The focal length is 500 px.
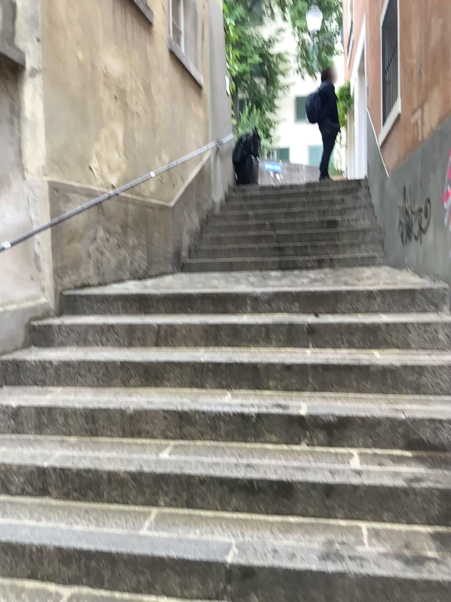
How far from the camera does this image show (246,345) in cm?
281

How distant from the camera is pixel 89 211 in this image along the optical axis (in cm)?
370

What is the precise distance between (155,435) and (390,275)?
75.8 inches

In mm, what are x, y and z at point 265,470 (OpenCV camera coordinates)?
(167, 718, 2051)

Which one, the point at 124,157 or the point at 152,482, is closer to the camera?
the point at 152,482

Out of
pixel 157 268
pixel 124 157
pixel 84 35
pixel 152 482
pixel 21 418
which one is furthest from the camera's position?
pixel 157 268

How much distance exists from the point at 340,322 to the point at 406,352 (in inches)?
16.0

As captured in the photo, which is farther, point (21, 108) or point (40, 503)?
point (21, 108)

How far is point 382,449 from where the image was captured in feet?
6.97

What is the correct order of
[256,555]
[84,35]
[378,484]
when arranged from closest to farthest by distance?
[256,555]
[378,484]
[84,35]

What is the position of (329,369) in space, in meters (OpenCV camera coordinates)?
(0.53, 0.38, 2.54)

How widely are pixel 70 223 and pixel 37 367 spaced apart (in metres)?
1.07

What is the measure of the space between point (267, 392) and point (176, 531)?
2.61ft

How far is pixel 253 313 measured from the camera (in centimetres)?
306

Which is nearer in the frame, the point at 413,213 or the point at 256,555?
the point at 256,555

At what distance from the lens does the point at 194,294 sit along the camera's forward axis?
3.32 m

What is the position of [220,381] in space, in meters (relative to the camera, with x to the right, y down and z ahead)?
(-0.02, 0.45, 2.59)

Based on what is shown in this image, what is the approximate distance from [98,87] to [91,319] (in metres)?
1.98

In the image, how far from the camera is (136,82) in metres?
4.64

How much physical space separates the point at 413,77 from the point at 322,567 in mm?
3180

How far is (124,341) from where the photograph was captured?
3020 mm

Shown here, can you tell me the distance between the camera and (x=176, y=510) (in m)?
2.06

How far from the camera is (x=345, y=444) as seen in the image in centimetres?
218
